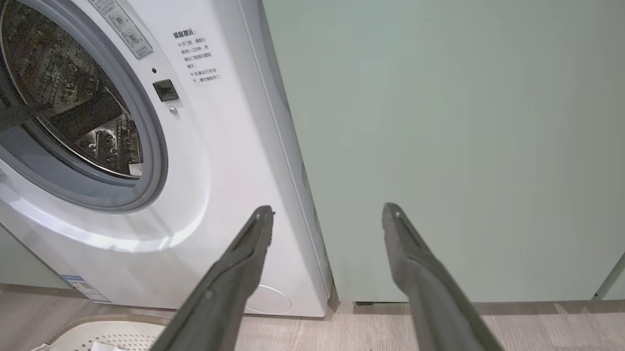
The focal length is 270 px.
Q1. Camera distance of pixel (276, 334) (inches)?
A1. 21.7

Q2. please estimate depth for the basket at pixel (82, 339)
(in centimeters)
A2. 50.7

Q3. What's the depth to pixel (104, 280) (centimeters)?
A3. 59.4

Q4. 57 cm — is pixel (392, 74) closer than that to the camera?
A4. yes

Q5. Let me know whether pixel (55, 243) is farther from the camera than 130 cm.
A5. no

